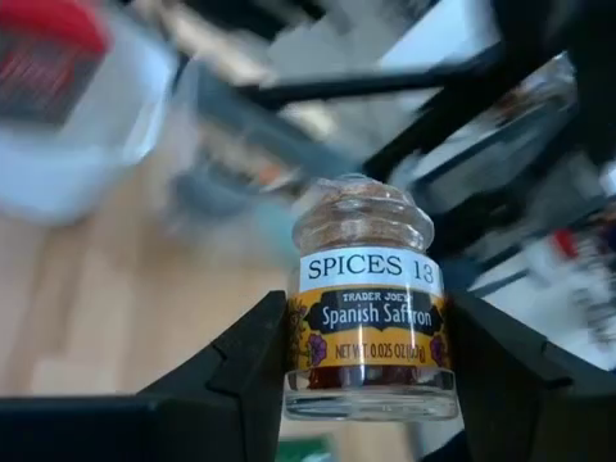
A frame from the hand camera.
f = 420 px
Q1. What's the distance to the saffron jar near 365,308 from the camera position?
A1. Around 8.6 centimeters.

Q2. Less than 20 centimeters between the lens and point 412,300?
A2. Yes.

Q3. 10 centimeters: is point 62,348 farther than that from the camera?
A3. Yes.

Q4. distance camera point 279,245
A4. Around 39.2 centimeters.

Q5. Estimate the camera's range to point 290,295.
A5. Around 9.9 centimeters.

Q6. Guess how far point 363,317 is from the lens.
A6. Around 8.5 centimeters.

